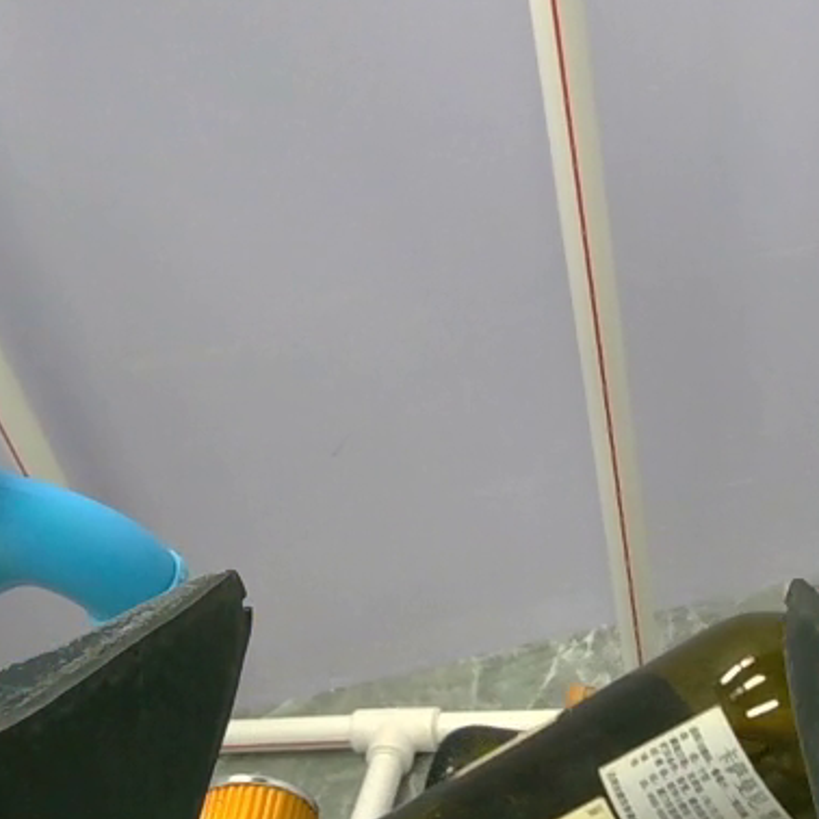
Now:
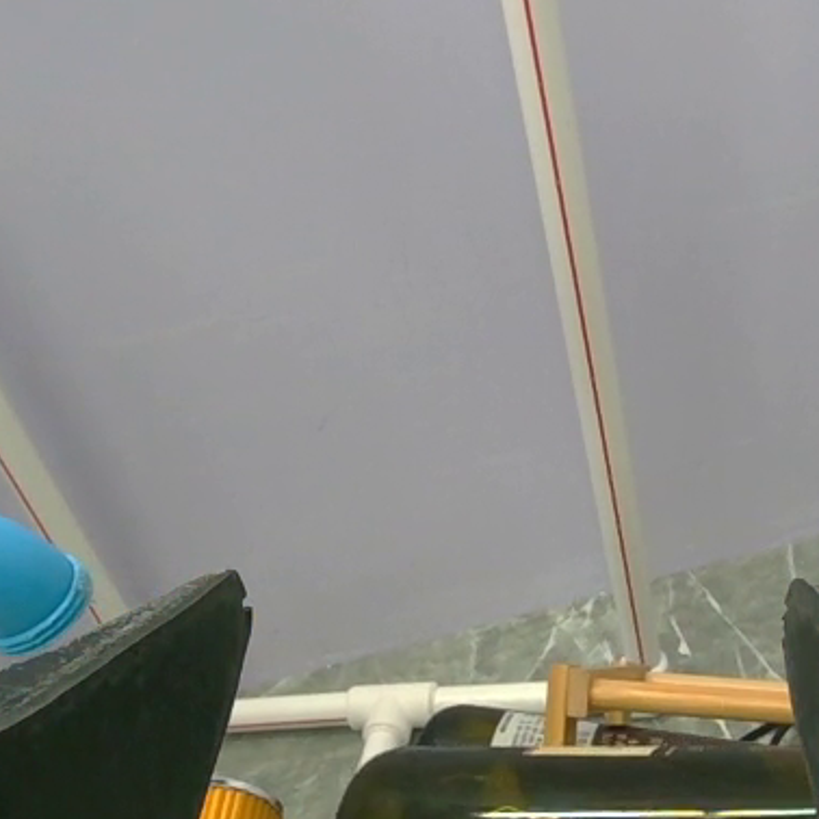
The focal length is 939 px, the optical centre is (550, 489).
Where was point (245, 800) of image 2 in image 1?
[287, 798]
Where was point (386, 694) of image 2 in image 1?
[390, 718]
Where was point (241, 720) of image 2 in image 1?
[243, 738]
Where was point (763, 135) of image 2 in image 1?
[775, 184]
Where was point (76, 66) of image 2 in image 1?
[121, 95]
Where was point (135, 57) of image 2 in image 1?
[178, 89]
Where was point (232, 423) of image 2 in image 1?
[251, 444]
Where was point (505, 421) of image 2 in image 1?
[516, 451]
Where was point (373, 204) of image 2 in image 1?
[399, 237]
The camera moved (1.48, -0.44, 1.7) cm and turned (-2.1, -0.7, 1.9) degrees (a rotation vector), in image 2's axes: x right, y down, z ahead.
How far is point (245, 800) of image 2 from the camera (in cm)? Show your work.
Match in image 1: (287, 798)
Lens distortion: small
Corrected for the turn = (287, 798) rotated by (2.1, 0.7, -1.9) degrees = (312, 768)
Disparity in x = 312 − 245 = 67 px
Pixels from centre = 312 − 550 = -238 px
Depth = (focal length × move right − pixels from centre × move ahead) / disparity = (939 × 1.48 − (-238) × 1.7) / 67 = (1389.72 − (-404.6)) / 67 = 1794.32 / 67 = 26.8 cm
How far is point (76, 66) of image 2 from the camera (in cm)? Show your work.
Match in image 1: (121, 95)
Lens distortion: small
Corrected for the turn = (121, 95) rotated by (2.1, 0.7, -1.9) degrees = (115, 71)
Disparity in x = 115 − 76 = 39 px
Pixels from centre = 115 − 550 = -435 px
Depth = (focal length × move right − pixels from centre × move ahead) / disparity = (939 × 1.48 − (-435) × 1.7) / 39 = (1389.72 − (-739.5)) / 39 = 2129.22 / 39 = 54.6 cm
